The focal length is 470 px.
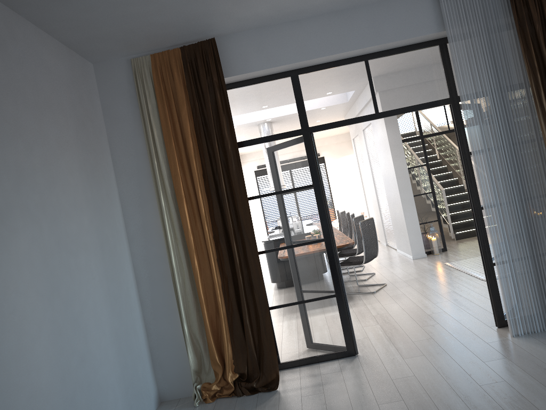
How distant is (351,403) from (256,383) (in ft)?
2.97

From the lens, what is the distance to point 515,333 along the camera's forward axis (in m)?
4.06

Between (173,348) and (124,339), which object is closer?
(124,339)

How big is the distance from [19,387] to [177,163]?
2.21 meters

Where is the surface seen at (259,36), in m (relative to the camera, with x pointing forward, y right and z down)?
(4.19, -0.12, -1.39)

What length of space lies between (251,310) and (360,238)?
13.0 feet

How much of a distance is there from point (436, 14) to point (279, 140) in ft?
5.76

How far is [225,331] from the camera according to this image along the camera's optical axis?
4013 millimetres

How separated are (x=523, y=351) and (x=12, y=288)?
143 inches

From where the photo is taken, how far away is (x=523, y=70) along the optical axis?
4.07 metres

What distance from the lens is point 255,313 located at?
4.03m

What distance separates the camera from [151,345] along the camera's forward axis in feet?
13.8

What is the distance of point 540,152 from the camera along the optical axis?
13.3 ft

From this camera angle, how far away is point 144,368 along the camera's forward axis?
13.1ft

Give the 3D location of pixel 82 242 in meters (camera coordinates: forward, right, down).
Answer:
(3.33, -1.34, 0.35)

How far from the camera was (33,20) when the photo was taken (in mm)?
3206

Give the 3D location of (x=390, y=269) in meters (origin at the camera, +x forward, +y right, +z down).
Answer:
(8.03, 2.00, 1.30)

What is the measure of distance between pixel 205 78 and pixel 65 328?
2.29m

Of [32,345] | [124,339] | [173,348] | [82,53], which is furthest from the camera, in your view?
[173,348]

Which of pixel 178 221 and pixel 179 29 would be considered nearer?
pixel 179 29

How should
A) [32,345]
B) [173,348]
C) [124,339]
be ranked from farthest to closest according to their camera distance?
[173,348], [124,339], [32,345]

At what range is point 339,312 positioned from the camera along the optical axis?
4361 mm

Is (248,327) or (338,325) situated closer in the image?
(248,327)
